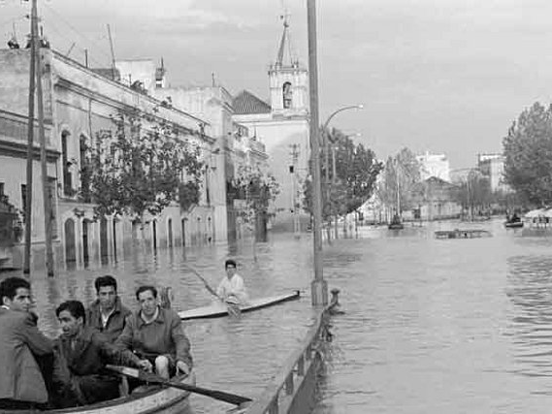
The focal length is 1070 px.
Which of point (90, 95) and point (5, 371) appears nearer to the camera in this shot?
point (5, 371)

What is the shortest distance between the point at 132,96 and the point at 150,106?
4.12 metres

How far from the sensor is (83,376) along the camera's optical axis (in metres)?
9.47

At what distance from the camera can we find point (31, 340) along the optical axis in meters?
8.12

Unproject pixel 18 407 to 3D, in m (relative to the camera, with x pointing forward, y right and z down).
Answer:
(8.13, -1.96, 1.53)

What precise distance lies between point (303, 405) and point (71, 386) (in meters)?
2.40

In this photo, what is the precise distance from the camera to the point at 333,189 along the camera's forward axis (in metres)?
76.3

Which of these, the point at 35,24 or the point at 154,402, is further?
the point at 35,24

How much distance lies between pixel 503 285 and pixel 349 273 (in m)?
7.36

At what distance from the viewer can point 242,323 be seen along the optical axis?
19.0 m

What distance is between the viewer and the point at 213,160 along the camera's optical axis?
252ft

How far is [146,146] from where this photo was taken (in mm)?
44715

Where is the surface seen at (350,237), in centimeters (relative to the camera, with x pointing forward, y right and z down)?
(7816, 548, 221)

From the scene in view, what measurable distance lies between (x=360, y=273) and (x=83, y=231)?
18288 mm

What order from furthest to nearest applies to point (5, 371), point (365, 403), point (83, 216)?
point (83, 216)
point (365, 403)
point (5, 371)

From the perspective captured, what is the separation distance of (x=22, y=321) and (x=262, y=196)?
68952mm

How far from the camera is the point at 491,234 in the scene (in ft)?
238

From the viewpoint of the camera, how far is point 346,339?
16401 millimetres

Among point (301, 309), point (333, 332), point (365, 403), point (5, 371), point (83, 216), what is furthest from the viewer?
point (83, 216)

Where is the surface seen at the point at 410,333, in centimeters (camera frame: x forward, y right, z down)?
(1693, 214, 200)

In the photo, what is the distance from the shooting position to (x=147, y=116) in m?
48.0

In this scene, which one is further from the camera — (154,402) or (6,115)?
(6,115)

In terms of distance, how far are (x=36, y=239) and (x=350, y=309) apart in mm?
22267
